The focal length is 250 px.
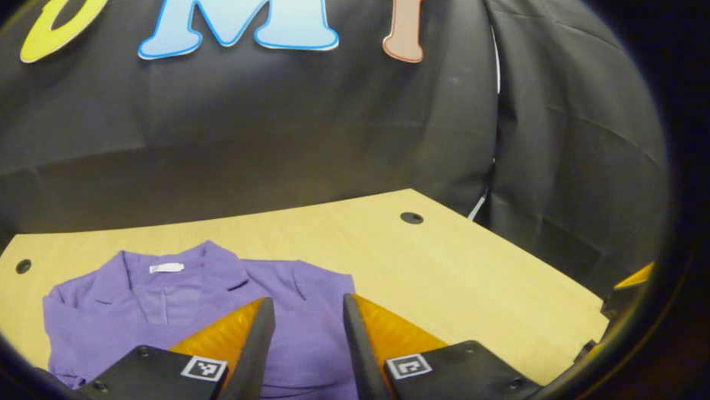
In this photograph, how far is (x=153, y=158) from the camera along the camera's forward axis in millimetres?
348

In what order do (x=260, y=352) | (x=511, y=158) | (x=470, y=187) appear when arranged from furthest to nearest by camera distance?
(x=470, y=187)
(x=511, y=158)
(x=260, y=352)

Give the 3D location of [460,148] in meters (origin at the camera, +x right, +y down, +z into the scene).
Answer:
(0.350, -0.181, 0.728)

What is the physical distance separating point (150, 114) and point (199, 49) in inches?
6.78

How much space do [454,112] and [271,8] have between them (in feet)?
1.954

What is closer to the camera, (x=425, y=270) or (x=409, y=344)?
(x=409, y=344)

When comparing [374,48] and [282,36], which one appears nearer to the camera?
[282,36]

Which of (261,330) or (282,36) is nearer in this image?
(261,330)

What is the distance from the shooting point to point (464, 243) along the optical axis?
518 millimetres

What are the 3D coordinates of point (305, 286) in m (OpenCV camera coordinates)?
(-0.068, 0.147, 0.336)

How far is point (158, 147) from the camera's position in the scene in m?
0.345

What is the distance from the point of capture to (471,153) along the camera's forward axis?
73.9 centimetres

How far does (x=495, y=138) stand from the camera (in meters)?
0.721

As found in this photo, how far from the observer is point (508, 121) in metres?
0.658

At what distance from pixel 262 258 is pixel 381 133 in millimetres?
452

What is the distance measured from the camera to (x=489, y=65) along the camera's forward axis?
60.8 cm

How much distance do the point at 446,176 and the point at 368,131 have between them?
344 mm

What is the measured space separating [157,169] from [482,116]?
911mm

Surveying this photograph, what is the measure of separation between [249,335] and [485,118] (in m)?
0.855

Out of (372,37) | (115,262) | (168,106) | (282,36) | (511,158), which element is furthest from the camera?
(511,158)

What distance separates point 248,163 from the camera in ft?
1.544

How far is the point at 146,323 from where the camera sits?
0.641 feet

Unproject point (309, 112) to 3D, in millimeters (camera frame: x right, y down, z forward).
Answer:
(-92, -213, 487)
